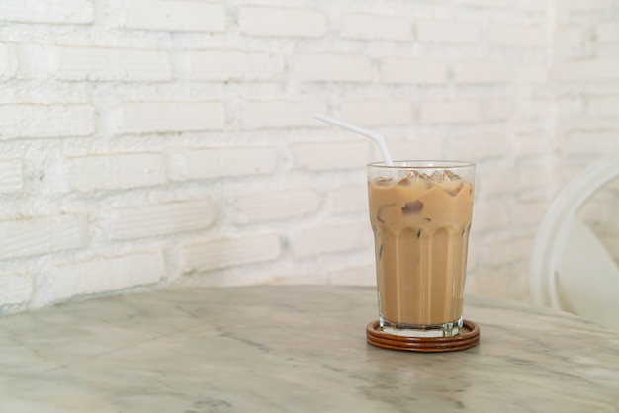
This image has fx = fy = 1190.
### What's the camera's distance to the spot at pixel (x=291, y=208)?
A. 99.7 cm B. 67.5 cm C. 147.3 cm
C.

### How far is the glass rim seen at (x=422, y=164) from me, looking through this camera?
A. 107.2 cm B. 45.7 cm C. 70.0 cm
A.

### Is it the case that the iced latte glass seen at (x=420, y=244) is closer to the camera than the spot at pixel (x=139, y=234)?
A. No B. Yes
B.

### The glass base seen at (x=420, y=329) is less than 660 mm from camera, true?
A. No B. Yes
A.

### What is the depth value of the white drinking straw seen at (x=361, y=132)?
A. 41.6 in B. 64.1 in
A.

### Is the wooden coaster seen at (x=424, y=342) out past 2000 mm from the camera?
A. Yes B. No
B.

